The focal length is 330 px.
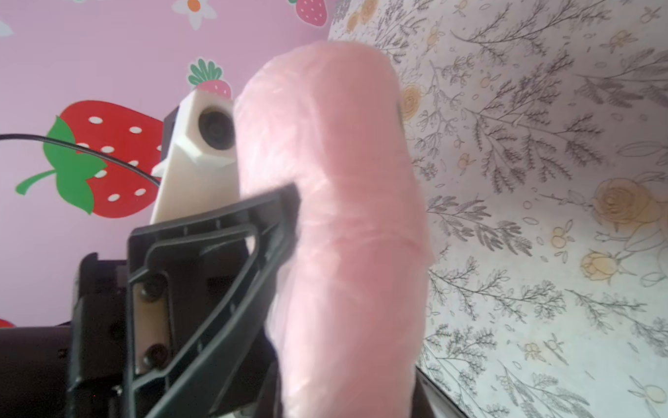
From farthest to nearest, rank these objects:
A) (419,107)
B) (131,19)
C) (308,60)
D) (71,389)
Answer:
(131,19), (419,107), (71,389), (308,60)

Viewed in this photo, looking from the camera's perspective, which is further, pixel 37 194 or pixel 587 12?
pixel 37 194

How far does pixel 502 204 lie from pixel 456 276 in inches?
2.79

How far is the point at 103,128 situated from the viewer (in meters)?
0.494

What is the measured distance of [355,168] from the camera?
0.080 meters

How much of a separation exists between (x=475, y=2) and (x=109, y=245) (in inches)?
23.65

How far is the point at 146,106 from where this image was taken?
513mm

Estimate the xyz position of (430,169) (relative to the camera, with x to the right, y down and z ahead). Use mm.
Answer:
(98, -38, 331)

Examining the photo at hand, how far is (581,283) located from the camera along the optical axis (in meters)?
0.212

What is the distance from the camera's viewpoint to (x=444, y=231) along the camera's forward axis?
1.007ft

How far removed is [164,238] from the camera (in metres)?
0.115

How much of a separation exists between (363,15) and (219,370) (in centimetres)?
48.6

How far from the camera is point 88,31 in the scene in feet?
1.496

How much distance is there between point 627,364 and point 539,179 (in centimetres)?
11.7

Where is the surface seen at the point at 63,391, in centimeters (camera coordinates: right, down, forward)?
(-11.9, 7.4, 15.0)

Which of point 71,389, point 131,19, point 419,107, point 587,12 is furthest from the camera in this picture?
point 131,19

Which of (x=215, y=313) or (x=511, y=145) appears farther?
(x=511, y=145)

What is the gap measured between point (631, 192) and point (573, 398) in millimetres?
125

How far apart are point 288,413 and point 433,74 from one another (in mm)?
341

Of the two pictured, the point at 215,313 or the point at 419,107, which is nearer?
the point at 215,313

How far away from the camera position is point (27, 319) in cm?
51.5

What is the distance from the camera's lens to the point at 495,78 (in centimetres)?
27.9

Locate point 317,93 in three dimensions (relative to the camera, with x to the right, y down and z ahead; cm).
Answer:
(-0.4, -2.8, 8.5)
